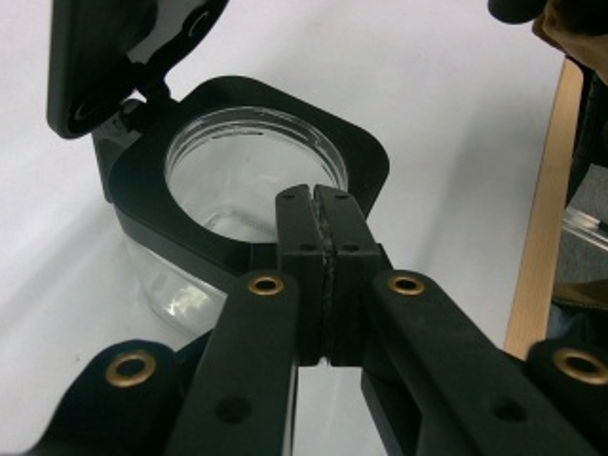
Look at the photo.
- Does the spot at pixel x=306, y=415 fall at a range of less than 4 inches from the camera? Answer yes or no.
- no
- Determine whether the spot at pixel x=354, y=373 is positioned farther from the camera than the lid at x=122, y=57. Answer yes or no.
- yes
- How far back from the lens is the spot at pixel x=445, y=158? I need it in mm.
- 273 millimetres, roughly.
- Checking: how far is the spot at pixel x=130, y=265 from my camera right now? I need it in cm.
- Close to 18.9 centimetres.
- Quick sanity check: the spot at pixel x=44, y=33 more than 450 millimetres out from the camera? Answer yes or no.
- no
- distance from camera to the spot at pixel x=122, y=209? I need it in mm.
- The spot at pixel x=122, y=209 sits about 112 millimetres away.
